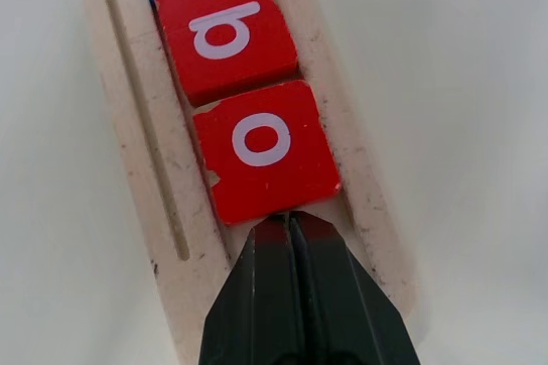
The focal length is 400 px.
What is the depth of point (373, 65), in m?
0.118
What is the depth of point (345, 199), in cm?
10.3
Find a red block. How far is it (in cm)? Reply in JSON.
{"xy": [229, 38], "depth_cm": 10.3}
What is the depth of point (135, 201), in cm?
10.4
